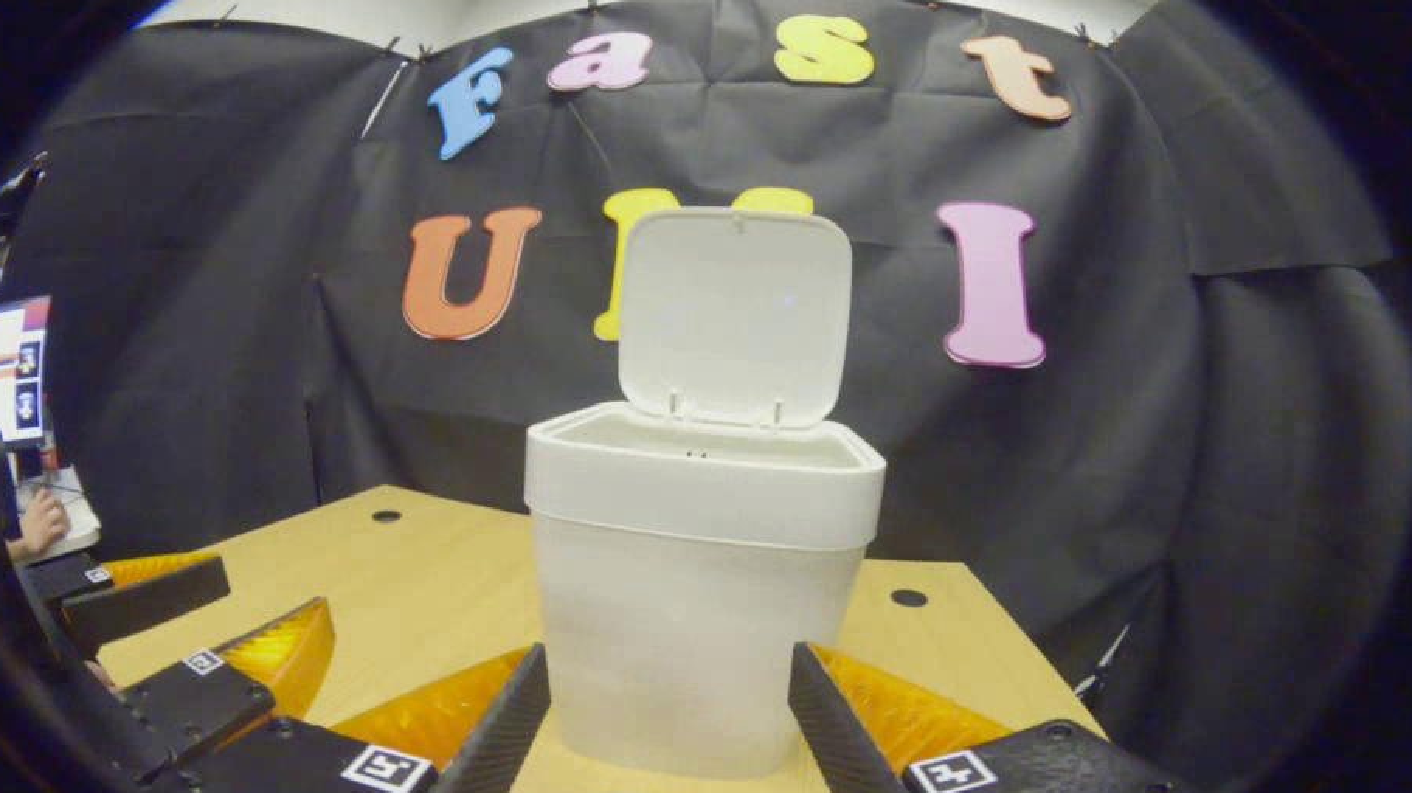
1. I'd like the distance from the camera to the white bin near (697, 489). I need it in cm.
23.7 cm.
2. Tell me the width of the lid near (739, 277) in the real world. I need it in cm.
19.0 cm.
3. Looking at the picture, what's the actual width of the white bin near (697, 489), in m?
0.184 m.
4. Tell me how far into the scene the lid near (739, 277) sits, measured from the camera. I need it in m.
0.387 m.
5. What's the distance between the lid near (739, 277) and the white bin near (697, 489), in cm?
23.8 cm.
